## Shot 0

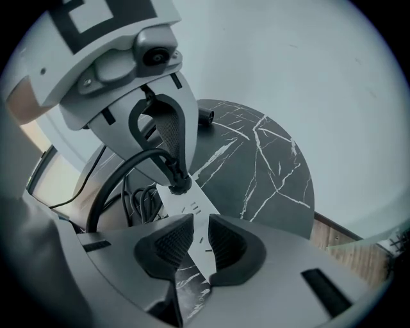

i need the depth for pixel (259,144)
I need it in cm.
21.2
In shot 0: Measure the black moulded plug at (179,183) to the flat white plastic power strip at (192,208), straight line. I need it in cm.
3.8
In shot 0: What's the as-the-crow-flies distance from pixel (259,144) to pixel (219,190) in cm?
15.4
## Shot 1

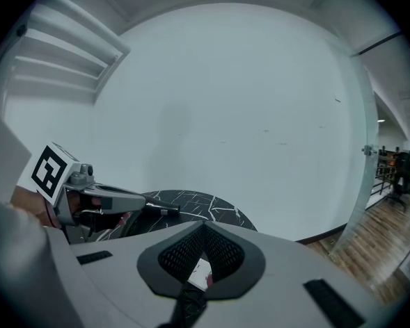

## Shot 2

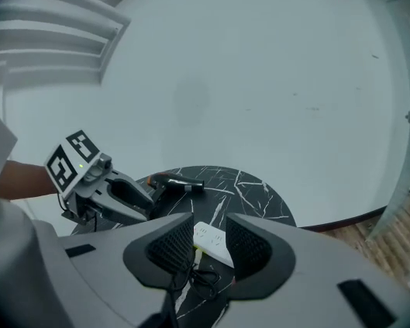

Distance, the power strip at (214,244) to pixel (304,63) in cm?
85.0
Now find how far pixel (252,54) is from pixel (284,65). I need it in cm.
17.9
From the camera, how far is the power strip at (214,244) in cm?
20.9
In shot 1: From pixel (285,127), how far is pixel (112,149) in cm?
131.3
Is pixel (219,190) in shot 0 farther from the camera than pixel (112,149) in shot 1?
No.
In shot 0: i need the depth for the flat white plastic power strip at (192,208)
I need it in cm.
11.1
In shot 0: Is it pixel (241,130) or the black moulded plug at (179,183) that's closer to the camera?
black moulded plug at (179,183)
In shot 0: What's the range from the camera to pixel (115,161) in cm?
23.6
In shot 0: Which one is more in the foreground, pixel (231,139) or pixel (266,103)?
pixel (231,139)
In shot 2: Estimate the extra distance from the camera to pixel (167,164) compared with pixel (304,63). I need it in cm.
45.4
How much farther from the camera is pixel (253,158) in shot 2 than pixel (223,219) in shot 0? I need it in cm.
55.4
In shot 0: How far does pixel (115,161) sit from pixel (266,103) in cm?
61.4
